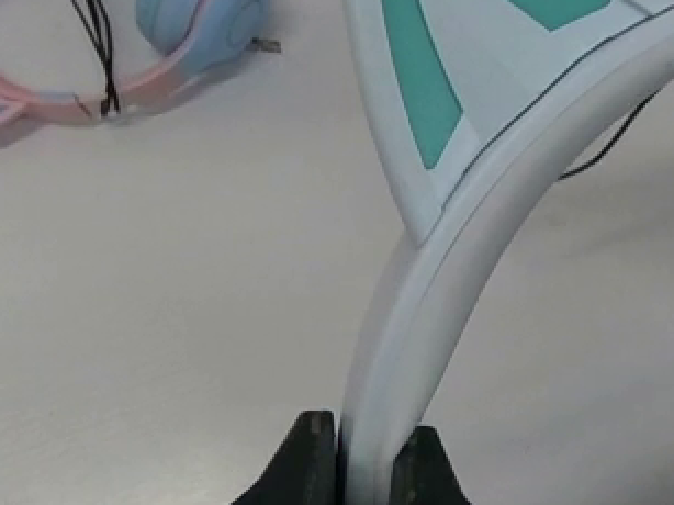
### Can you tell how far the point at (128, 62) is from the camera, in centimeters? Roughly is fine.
Depth: 58 centimeters.

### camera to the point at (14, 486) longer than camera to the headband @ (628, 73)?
yes

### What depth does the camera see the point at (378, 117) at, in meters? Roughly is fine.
About 0.11 meters.

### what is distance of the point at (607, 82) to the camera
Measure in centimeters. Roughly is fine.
Looks like 11 centimeters.

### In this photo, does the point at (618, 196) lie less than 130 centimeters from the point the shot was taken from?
yes

